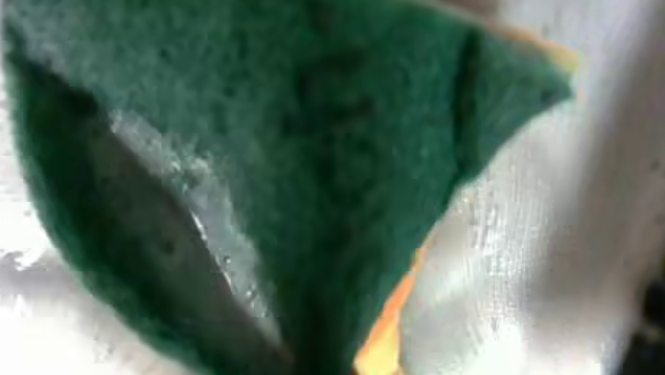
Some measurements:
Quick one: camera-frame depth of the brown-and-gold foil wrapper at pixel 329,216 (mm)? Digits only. no brown-and-gold foil wrapper in this image
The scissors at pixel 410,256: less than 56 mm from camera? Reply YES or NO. not in the image
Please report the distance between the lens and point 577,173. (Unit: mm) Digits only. 98
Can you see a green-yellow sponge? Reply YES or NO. YES
